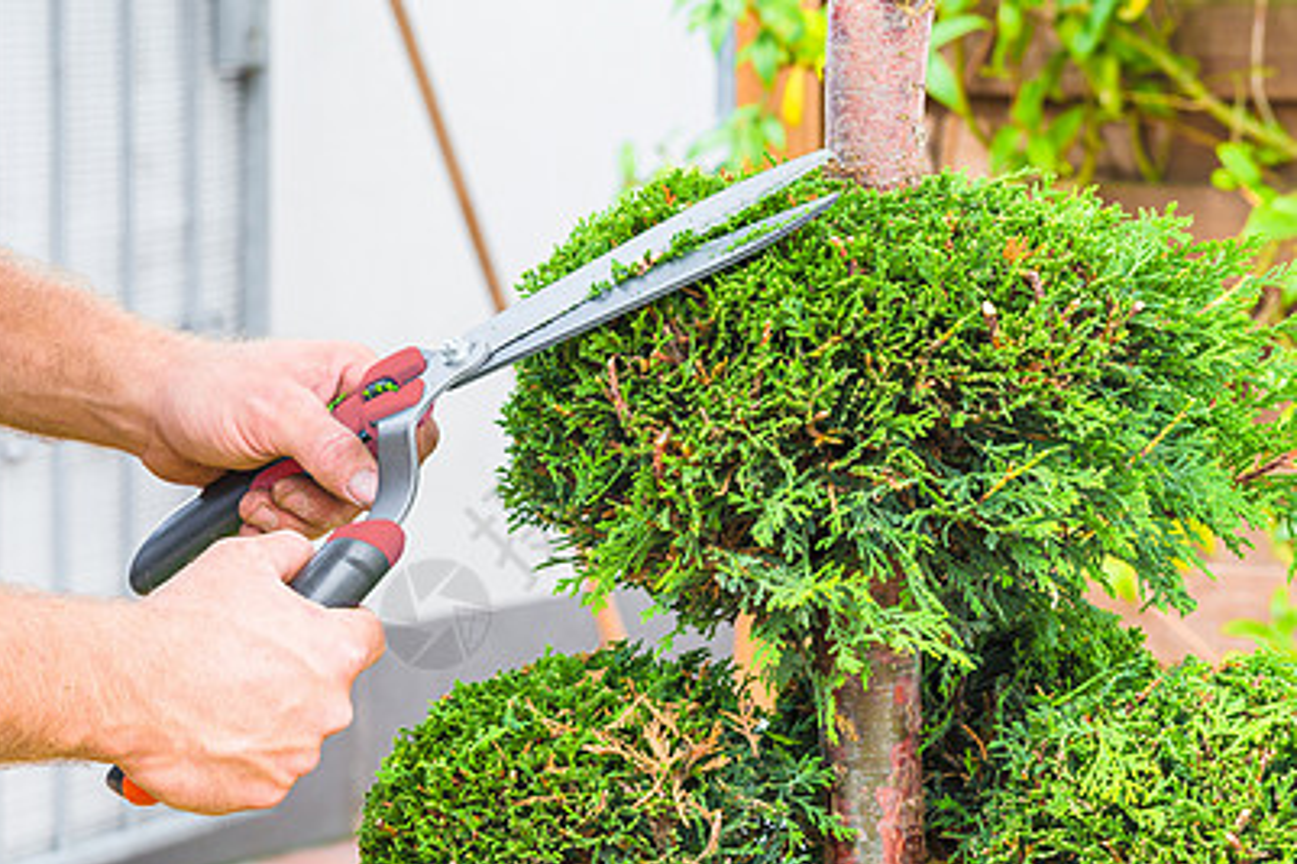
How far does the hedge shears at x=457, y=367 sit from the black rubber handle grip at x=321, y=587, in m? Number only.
0.16
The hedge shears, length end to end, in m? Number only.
0.50
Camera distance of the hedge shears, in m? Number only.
1.44
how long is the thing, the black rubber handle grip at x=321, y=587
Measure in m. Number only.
0.20
